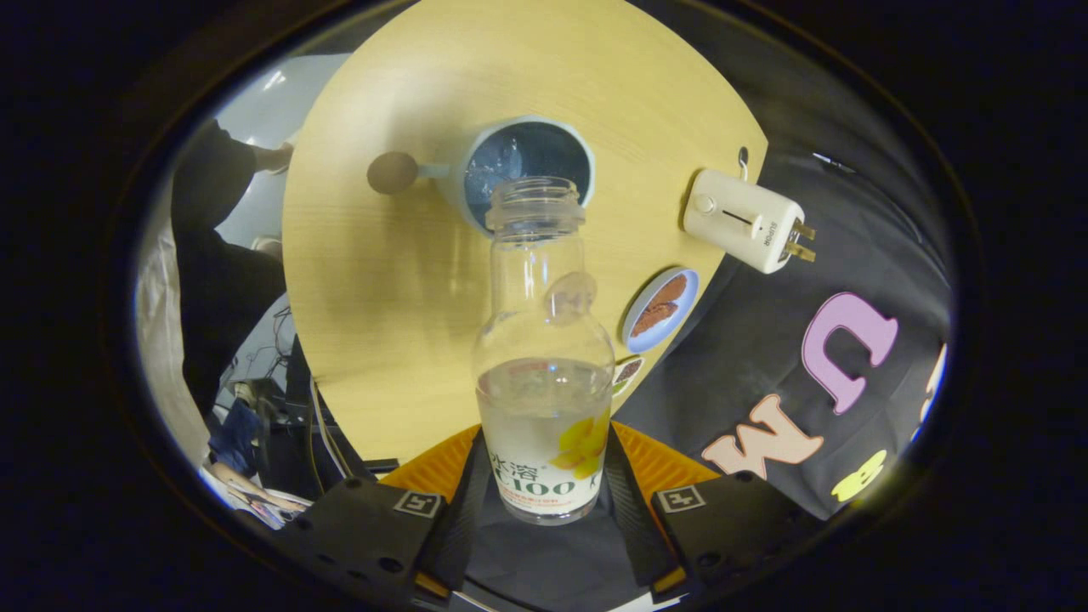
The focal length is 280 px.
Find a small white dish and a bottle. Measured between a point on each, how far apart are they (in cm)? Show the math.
Small white dish: at (655, 334), depth: about 55.9 cm
Bottle: at (541, 355), depth: about 9.7 cm
Offset across the image: about 22.9 cm
Depth offset = 55.9 - 9.7 = 46.2 cm
Total distance = sqrt(offset across the image^2 + depth offset^2) = sqrt(22.9^2 + 46.2^2) = 51.6 cm
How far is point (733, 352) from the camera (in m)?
0.700
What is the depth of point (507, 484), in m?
0.114
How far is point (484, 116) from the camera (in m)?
0.166
